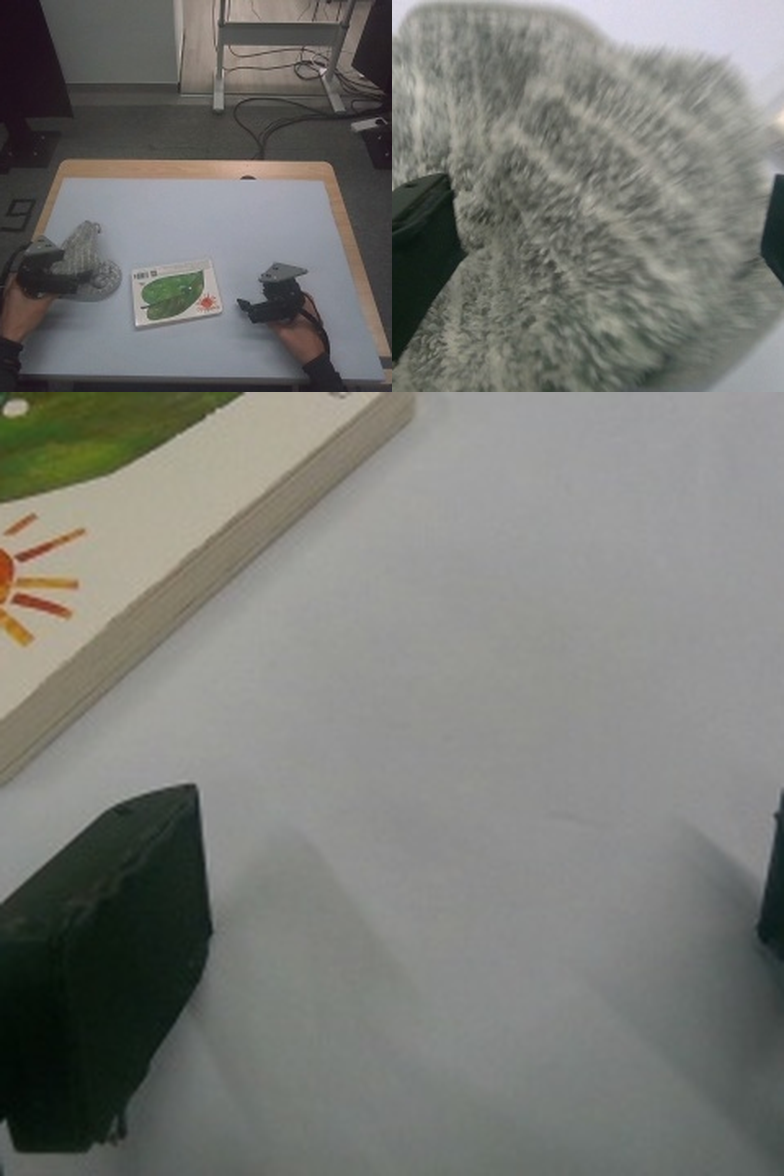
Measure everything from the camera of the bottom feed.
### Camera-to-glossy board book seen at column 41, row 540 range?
0.132 metres

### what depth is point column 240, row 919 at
0.106 metres

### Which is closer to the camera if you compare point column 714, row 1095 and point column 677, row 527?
point column 714, row 1095

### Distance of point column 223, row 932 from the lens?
0.105 metres

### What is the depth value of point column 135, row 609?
0.126 metres

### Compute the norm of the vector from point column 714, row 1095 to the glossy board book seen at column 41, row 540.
0.143 metres

